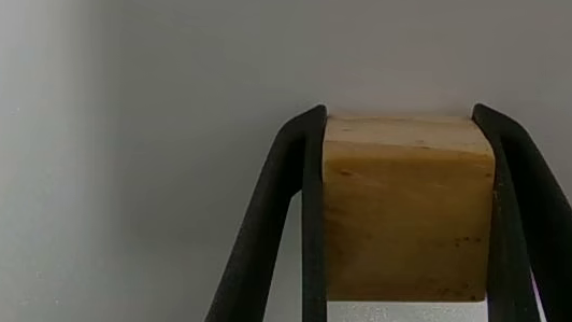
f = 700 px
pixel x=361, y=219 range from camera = 103 millimetres
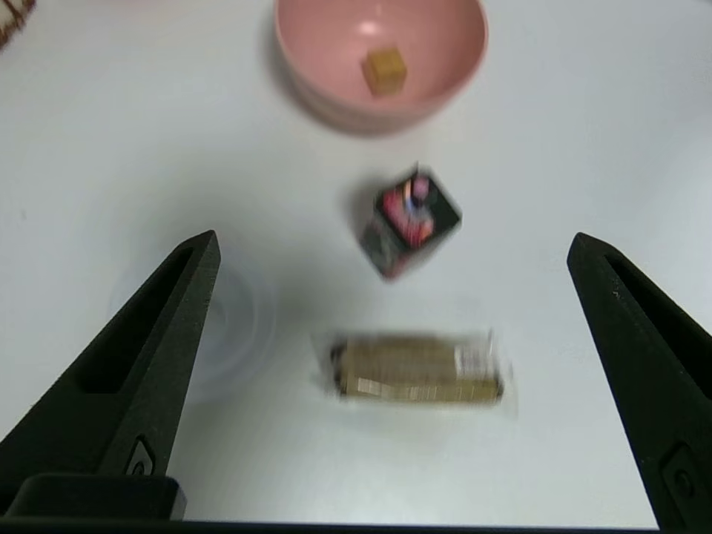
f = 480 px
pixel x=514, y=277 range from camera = 371 millimetres
